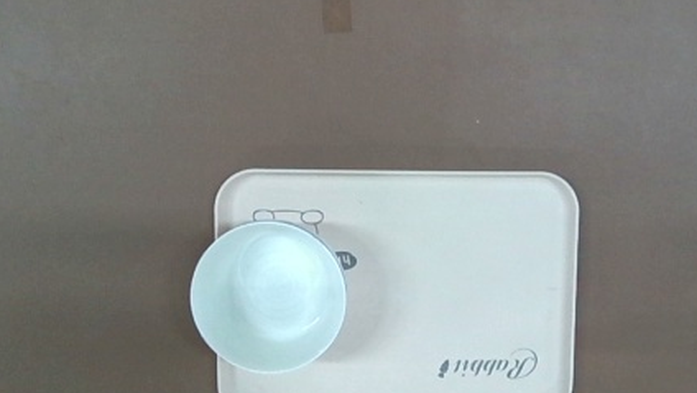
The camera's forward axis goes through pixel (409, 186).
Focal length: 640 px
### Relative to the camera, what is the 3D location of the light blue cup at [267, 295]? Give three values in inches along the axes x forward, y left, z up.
(20.9, 4.7, -3.6)

